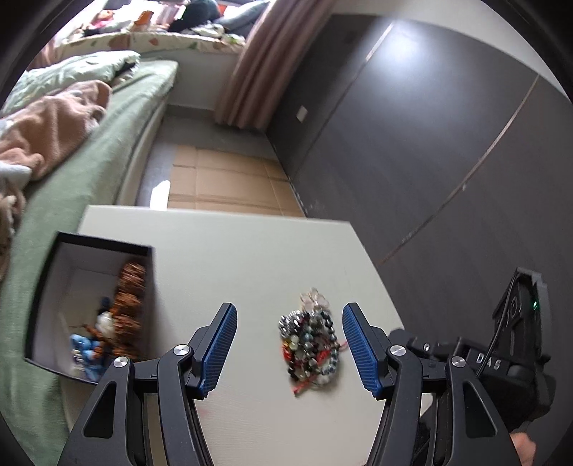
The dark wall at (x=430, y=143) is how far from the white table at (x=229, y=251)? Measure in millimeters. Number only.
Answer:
693
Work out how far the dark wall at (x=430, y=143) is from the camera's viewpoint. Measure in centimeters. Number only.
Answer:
54.6
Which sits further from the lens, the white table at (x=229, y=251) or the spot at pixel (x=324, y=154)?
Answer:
spot at pixel (x=324, y=154)
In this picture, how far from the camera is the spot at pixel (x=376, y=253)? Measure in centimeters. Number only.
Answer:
75.3
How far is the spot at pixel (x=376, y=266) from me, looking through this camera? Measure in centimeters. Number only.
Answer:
75.2
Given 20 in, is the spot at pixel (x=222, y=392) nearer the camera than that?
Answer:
yes
